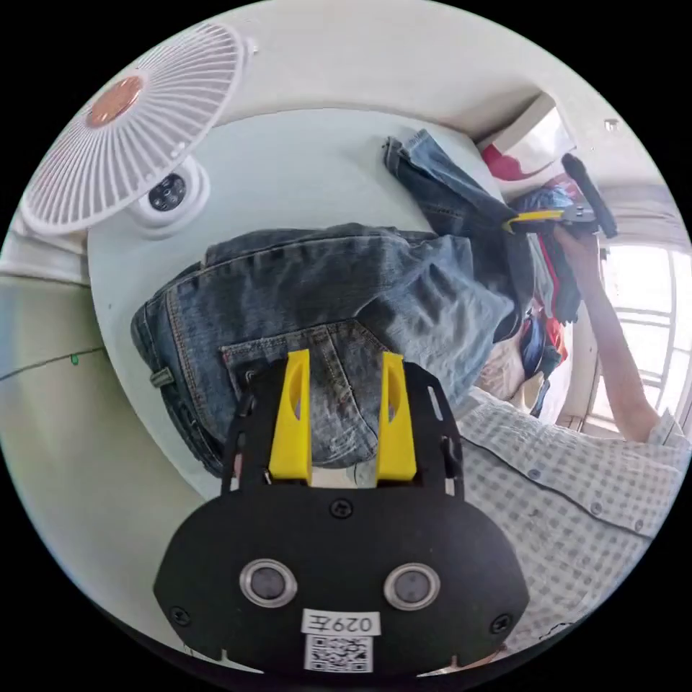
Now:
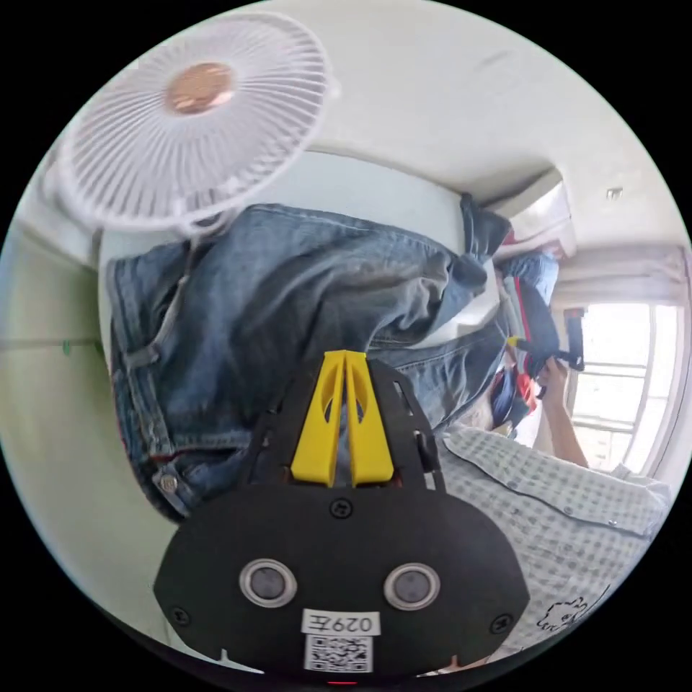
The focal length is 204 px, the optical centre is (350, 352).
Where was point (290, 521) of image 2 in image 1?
on the gripper
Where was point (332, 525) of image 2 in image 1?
on the gripper
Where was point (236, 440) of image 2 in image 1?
hidden
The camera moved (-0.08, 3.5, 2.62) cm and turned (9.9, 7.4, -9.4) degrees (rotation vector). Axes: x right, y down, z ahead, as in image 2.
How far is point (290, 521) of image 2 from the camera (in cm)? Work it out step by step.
Same point in image 1: it moves with the camera, so can't triangulate
Depth by eye ≈ 4.2 cm
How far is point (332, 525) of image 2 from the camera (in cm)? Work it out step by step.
Same point in image 1: it moves with the camera, so can't triangulate
Depth by eye ≈ 4.2 cm
